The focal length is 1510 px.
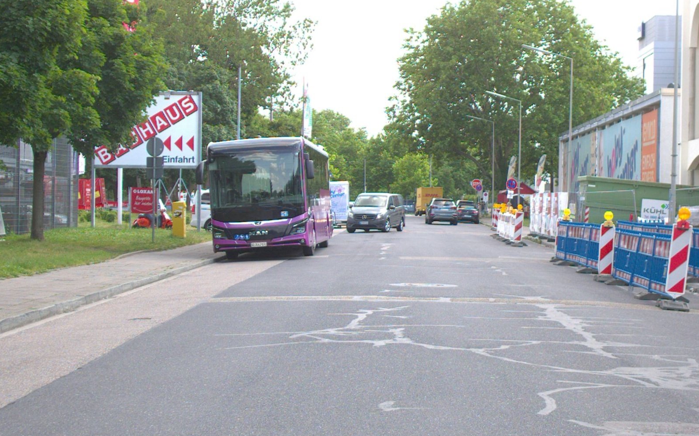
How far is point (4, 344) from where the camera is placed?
1660cm

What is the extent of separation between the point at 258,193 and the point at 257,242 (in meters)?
2.97

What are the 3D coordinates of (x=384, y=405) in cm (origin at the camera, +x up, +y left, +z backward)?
(-138, -26, -1117)

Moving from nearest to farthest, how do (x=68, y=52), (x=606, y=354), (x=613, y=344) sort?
(x=606, y=354) → (x=613, y=344) → (x=68, y=52)

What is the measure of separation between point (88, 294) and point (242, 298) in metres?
2.50

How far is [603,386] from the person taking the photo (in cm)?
1278

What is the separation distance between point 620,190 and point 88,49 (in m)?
35.6

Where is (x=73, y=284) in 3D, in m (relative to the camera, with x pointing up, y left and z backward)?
(-1.11, 4.63, -25.37)

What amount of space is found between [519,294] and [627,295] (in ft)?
7.41

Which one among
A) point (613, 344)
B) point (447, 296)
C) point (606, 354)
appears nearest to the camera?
point (606, 354)

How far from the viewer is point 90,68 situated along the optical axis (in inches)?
1344

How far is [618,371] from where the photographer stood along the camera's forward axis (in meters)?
13.8

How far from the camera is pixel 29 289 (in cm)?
2369

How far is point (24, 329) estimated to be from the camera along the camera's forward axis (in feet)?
61.3

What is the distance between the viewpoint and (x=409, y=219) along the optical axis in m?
70.8

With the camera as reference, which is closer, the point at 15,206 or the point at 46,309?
the point at 46,309

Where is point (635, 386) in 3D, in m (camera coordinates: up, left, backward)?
(-1.42, -2.42, -12.68)

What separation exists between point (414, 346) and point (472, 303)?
6.19m

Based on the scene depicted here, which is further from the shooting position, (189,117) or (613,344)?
(189,117)

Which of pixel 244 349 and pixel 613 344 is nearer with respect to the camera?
pixel 244 349

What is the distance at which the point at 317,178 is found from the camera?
129 ft

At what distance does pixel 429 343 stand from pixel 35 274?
44.6ft

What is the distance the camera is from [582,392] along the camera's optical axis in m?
12.1
